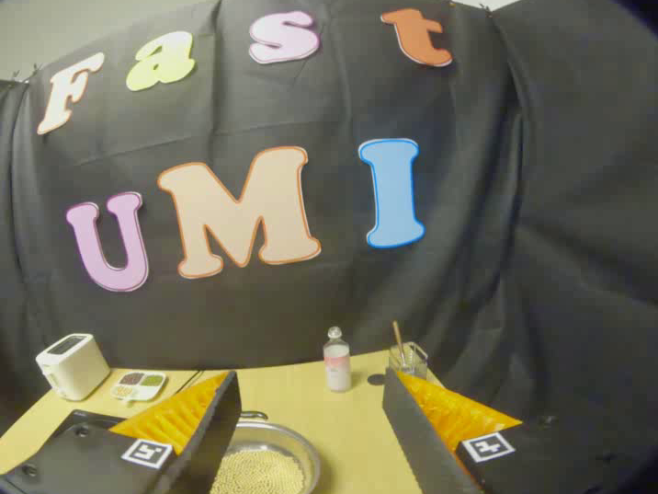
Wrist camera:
Q: closest to cam between the point at [337, 470] and the point at [343, 429]?
A) the point at [343, 429]
B) the point at [337, 470]
A: B
Q: I'd like to know the distance between the point at [362, 317] and the point at [478, 129].
A) 44.9 centimetres
B) 101.4 centimetres
C) 67.4 centimetres
A: C
Q: Along the viewing direction, how far away is the point at [362, 317]?
A) 77.7 centimetres
B) 39.9 centimetres
A: A
Q: Let me check the distance from the point at [443, 70] to the point at [337, 470].
A) 51.8 centimetres
B) 110.4 centimetres
A: B
